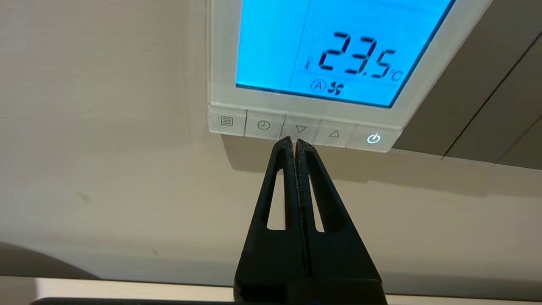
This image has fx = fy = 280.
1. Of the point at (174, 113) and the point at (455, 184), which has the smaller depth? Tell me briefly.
The point at (174, 113) is nearer.
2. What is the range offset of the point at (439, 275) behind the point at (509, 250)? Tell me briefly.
Around 36 mm, I think.
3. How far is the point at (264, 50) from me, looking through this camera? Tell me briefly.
About 94 mm.
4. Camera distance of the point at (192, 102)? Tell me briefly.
Somewhere near 127 mm.
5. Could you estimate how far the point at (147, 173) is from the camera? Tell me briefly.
The camera is 163 mm from the point at (147, 173).
